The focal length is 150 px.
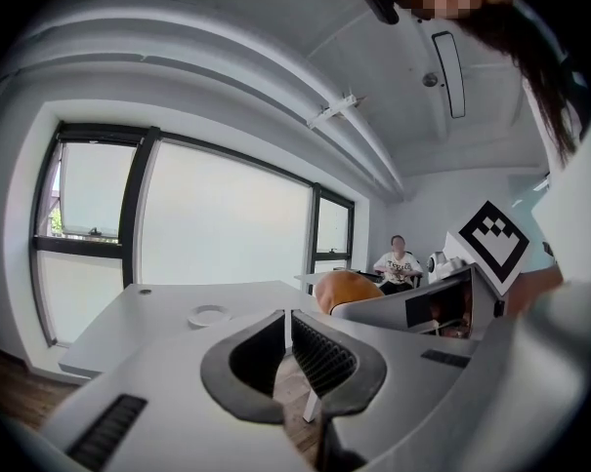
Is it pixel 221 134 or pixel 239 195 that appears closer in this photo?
pixel 221 134

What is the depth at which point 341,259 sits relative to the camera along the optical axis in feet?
6.561

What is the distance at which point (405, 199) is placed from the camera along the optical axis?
7.496 feet

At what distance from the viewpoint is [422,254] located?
2.024 metres

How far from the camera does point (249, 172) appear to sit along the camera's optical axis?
1188mm

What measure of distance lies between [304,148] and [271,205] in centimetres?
58.2

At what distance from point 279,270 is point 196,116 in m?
1.381

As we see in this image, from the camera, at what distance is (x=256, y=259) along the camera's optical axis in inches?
49.21

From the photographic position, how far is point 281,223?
55.71 inches

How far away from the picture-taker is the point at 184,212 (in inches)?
34.60

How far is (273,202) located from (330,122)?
0.829 m

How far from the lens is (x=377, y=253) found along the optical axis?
216.8cm

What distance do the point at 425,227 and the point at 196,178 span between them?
3.124m

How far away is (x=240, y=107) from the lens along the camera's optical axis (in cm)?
78.0

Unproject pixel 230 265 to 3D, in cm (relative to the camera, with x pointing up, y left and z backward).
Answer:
(-23.9, 52.3, -110.2)

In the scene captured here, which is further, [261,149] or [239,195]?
[239,195]

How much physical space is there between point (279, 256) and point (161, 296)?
1044 millimetres

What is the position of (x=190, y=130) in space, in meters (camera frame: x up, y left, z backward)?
(0.720, 0.696, -0.733)

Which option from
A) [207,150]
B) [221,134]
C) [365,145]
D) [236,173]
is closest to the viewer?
[221,134]

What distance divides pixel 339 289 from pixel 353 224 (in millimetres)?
2133

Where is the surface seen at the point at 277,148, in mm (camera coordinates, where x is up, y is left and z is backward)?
(655, 128, -1001)

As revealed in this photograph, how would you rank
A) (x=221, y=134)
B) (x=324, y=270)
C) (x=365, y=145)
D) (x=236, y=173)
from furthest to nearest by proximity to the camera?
(x=324, y=270) > (x=365, y=145) > (x=236, y=173) > (x=221, y=134)

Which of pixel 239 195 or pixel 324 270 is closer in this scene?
pixel 239 195
